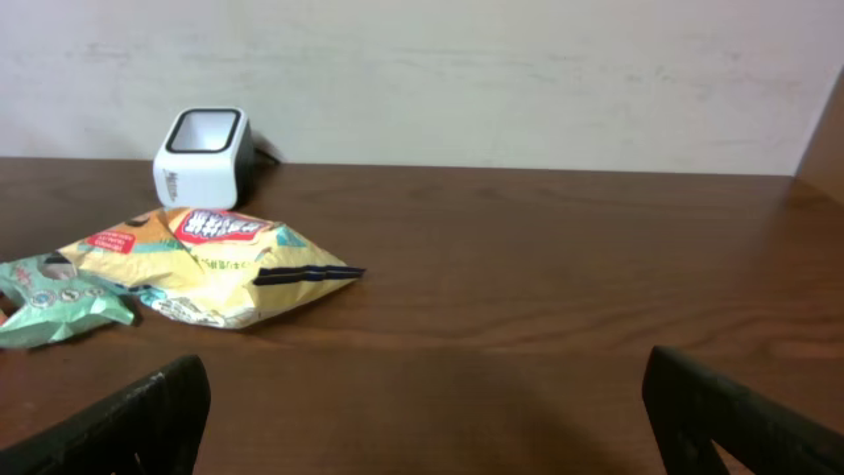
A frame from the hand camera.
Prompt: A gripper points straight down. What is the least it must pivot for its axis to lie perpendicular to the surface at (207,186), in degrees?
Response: 88

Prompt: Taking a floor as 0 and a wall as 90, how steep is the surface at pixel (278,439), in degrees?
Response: 0

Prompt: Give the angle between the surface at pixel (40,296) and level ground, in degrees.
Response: 21

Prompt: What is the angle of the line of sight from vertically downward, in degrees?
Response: 58

